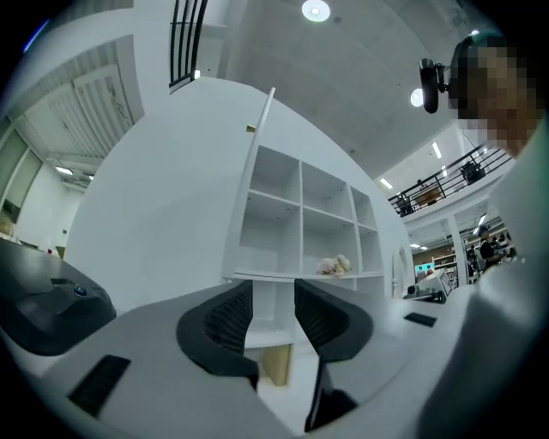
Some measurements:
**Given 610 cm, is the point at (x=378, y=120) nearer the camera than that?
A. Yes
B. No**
A

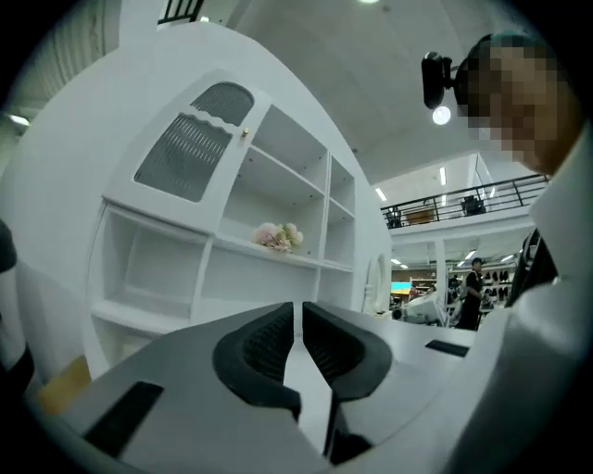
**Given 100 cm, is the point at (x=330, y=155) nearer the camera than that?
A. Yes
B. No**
A

